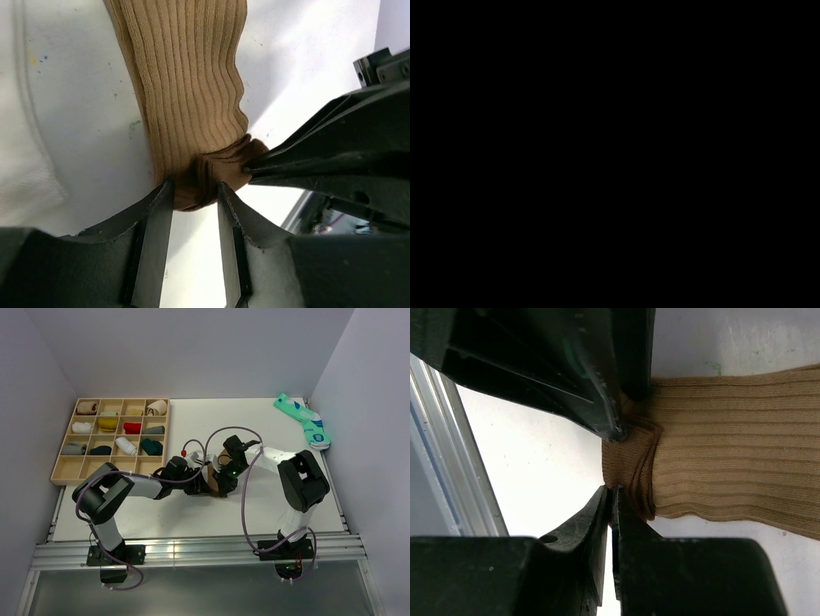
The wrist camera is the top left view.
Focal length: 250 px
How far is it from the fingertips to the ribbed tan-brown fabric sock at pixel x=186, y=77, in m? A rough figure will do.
0.06
